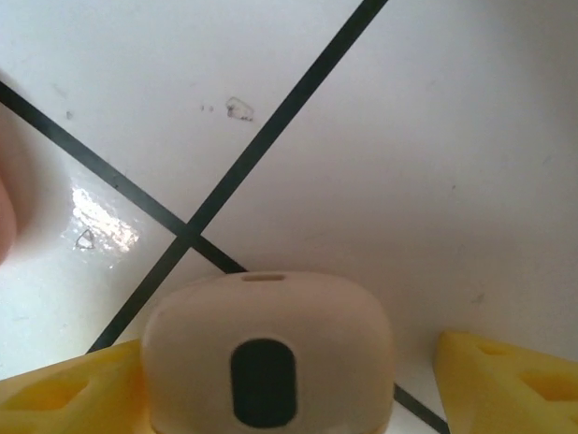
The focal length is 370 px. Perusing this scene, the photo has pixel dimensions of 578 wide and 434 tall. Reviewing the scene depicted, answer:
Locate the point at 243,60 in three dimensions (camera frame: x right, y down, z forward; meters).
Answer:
(-0.010, -0.033, 0.077)

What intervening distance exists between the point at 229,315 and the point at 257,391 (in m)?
0.015

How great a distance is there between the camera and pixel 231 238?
87 mm

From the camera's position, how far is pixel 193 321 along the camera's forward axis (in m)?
0.071

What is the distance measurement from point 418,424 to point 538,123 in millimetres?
81

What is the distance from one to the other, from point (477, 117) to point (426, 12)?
0.079 feet

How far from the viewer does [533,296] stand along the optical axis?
8.9 centimetres

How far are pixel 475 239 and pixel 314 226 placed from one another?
38mm

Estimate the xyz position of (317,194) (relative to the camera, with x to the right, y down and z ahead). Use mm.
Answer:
(6, -5, 84)

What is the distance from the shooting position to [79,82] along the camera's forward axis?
7.9 cm

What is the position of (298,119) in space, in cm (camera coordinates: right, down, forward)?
(0.2, -2.1, 8.0)

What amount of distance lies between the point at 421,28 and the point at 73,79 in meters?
0.074

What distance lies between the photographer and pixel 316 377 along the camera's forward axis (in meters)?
0.070

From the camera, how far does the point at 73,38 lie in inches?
3.03

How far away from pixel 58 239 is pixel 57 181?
0.046 ft

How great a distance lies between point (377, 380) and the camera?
7.1 cm

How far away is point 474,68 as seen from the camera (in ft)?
0.252

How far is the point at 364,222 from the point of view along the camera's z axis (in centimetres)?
8.5
